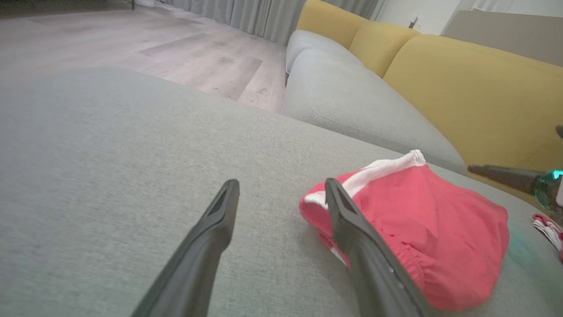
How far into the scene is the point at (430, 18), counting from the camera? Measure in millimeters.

It's roughly 1709 millimeters from the lens.

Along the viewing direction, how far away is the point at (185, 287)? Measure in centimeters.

The camera is 5.5 centimeters from the point at (185, 287).

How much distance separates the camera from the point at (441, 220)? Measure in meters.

Roughly 0.205 meters from the viewpoint.

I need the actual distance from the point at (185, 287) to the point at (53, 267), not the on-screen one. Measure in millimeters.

Looks like 134 millimeters.

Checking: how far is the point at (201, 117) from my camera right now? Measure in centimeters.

The point at (201, 117) sits about 29.8 centimeters away.

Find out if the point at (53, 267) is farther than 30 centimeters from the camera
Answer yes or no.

no

